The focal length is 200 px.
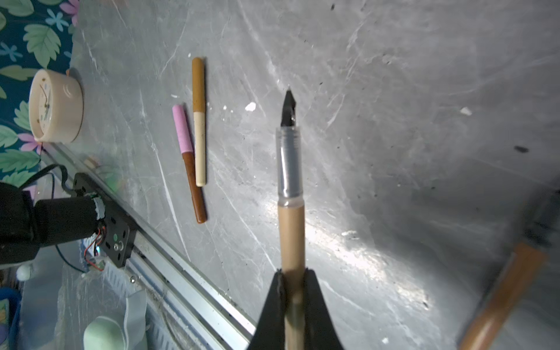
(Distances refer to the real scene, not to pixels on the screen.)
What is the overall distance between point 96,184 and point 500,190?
524mm

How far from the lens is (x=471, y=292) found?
0.418ft

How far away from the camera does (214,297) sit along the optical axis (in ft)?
0.726

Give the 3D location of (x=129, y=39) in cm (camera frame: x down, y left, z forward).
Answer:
(-18.9, 25.5, 30.4)

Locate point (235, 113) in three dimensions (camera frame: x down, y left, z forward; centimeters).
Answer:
(-5.6, 6.2, 21.2)

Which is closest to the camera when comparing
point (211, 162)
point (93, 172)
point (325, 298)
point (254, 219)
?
point (325, 298)

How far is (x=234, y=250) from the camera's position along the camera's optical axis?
212 millimetres

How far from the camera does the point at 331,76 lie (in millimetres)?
167

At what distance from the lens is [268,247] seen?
0.193 metres

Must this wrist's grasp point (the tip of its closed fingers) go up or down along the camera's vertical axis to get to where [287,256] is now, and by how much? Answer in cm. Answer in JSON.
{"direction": "up", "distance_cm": 1.7}

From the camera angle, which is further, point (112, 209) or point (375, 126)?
point (112, 209)

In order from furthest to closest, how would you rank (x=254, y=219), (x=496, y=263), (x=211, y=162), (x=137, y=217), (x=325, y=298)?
(x=137, y=217) > (x=211, y=162) > (x=254, y=219) > (x=325, y=298) > (x=496, y=263)

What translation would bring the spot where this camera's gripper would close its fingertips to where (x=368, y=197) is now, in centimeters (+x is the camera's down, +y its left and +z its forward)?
(-2.9, -6.0, 6.0)

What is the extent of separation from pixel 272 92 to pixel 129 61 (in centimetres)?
27.6

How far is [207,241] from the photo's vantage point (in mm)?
229

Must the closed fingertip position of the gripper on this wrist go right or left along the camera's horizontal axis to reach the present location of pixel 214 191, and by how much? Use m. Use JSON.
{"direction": "left", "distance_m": 0.088}

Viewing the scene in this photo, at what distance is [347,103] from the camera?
0.161 m

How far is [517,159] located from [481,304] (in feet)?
0.290

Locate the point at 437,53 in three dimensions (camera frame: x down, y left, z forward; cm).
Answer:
(-7.5, -10.0, 13.6)

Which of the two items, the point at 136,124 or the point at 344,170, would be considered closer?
the point at 344,170

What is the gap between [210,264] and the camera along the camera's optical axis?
0.227 m

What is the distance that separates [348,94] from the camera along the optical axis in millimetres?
161

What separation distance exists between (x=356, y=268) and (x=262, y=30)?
0.225 m

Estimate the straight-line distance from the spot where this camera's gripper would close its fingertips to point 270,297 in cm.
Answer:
2.2

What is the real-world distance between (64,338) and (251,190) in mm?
510

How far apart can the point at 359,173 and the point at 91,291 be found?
0.478m

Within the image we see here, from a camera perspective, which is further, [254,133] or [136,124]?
[136,124]
